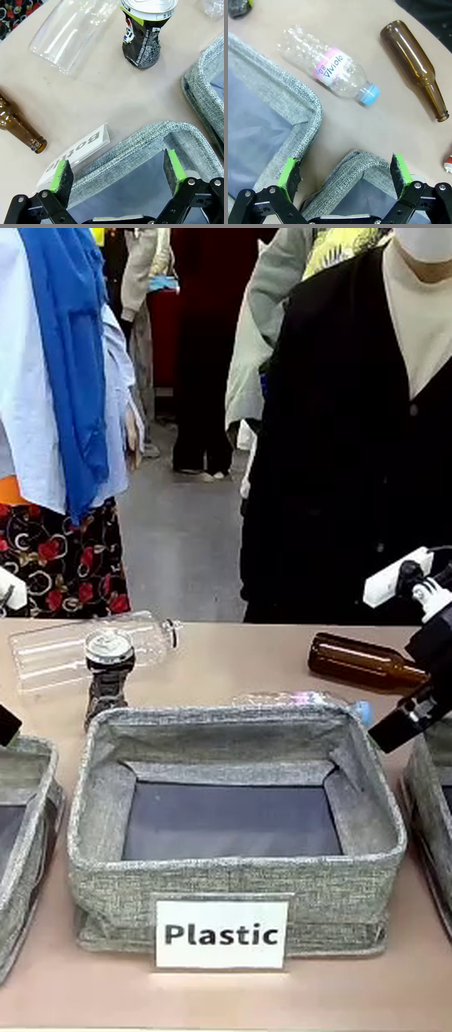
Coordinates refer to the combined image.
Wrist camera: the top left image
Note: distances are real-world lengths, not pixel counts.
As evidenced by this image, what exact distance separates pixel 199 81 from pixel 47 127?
230 mm

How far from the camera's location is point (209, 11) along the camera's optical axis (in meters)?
0.25

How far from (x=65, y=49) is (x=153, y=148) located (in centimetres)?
21.7

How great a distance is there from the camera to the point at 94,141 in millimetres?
198

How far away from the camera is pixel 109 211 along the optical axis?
0.762ft

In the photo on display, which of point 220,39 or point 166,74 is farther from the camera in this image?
point 166,74

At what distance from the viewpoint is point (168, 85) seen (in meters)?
0.24

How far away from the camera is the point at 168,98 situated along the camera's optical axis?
0.24 meters

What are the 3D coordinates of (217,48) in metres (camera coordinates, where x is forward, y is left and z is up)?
(0.156, -0.120, 0.072)

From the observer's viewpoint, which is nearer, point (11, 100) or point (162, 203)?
point (162, 203)

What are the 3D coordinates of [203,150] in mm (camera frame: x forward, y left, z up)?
(162, -100, -41)

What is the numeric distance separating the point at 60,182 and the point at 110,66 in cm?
19.9

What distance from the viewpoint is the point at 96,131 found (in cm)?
23.6

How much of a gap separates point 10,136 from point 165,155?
272 millimetres

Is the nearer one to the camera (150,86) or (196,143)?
(196,143)

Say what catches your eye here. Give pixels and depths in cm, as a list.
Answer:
- black can [142,35]: 17.0 cm
- counter [112,103]: 25.3 cm

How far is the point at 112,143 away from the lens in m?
0.24

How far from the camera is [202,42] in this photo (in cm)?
24.3
